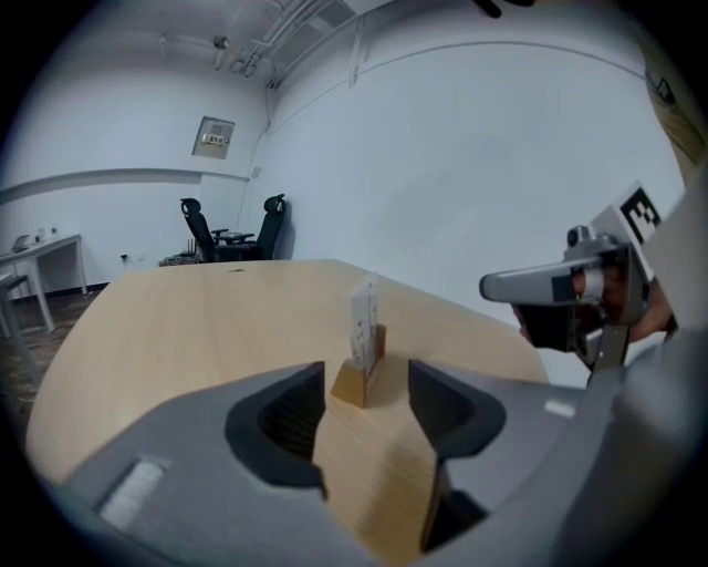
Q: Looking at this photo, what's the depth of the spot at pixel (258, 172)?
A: 177.5 cm
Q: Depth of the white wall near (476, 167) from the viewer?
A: 47.8 cm
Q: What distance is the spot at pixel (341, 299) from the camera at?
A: 44.9 cm
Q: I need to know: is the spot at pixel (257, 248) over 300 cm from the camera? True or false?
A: False
